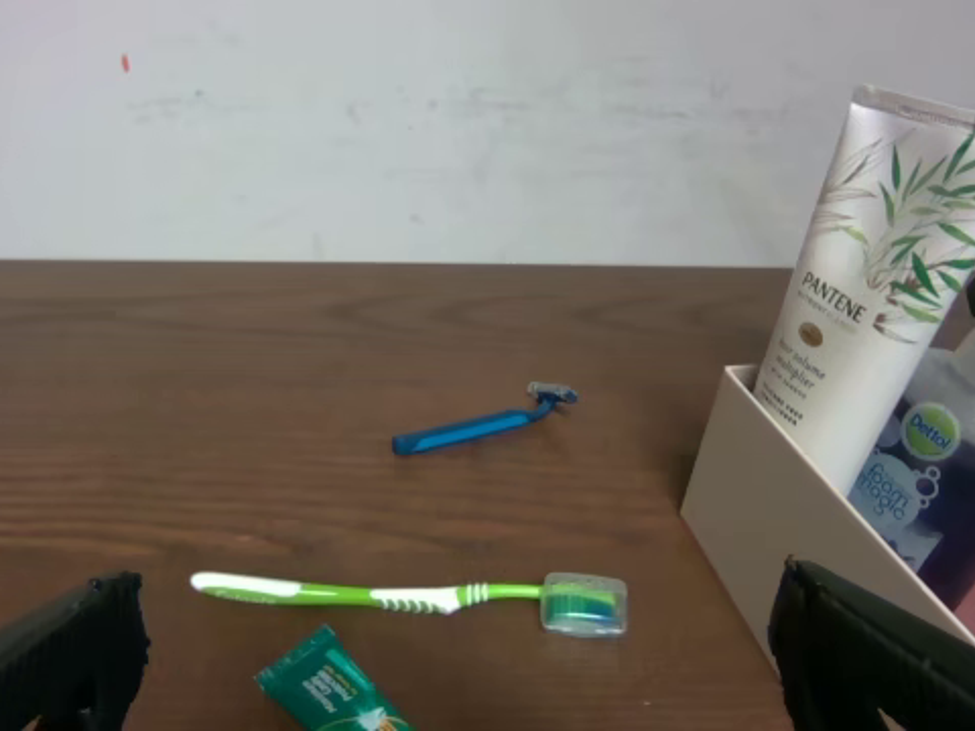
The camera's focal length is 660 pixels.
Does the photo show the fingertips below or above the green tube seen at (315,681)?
Above.
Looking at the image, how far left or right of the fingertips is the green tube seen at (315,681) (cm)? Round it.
Left: 5 centimeters.
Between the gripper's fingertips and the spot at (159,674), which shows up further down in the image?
The spot at (159,674).
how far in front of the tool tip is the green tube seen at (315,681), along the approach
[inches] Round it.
~4 inches.
